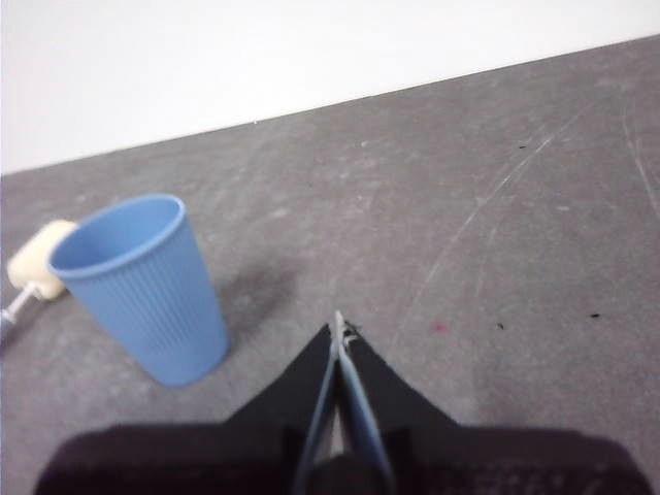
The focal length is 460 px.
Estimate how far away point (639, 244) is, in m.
0.31
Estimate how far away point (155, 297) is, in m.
0.27
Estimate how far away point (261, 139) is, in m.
0.69
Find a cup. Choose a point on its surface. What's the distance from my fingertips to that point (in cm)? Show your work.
Where the fingertips would meet: at (337, 335), depth ≈ 13.4 cm
Cup: at (140, 289), depth ≈ 25.8 cm
Forward = object depth - fingertip depth = 25.8 - 13.4 = 12.4 cm
Right of the fingertips ≈ -10.9 cm
Down from the fingertips ≈ -0.2 cm
Total distance = √(forward² + right² + down²) = √(12.4² + (-10.9)² + (-0.2)²) = 16.5 cm
